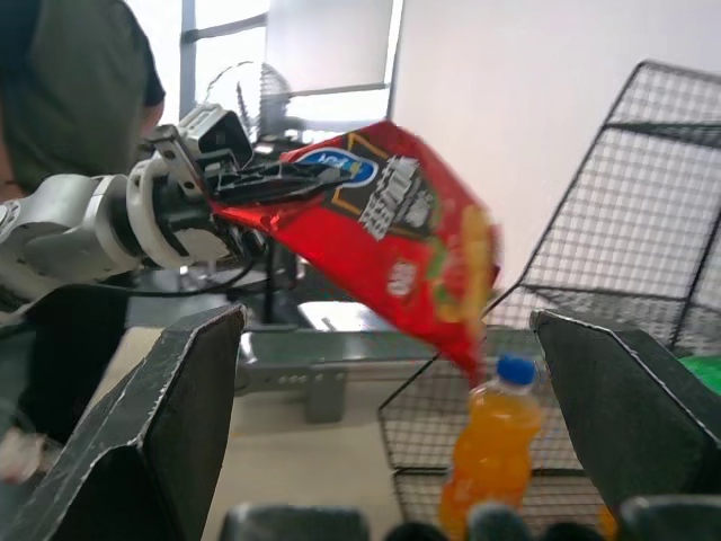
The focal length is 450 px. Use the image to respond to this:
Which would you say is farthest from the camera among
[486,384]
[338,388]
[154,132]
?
[338,388]

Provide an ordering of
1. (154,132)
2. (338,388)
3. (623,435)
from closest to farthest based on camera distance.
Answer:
(623,435) < (154,132) < (338,388)

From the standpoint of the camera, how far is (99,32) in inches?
36.90

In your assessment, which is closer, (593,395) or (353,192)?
(593,395)

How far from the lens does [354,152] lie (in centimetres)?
24.8

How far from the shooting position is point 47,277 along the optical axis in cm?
28.8

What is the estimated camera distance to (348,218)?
23.4cm

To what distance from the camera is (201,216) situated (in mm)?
253

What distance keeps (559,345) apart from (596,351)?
0.49 inches

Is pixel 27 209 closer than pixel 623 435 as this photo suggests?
No

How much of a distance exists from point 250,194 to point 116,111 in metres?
0.943

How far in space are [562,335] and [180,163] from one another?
0.694 ft

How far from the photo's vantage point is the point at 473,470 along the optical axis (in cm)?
31.7

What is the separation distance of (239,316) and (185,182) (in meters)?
0.174

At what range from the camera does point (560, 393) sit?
3.61 inches

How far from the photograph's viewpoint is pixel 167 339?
0.076 m

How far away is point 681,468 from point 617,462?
1.3 centimetres

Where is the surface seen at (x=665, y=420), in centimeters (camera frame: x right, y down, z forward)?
(4.5, 2.2, 6.4)

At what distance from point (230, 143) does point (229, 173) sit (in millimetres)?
43

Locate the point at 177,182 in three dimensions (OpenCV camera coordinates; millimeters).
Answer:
(-100, -50, 252)

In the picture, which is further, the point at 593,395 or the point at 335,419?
the point at 335,419

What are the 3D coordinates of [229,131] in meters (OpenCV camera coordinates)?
(-0.077, -0.086, 0.277)

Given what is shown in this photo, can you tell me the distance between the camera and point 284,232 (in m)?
0.224
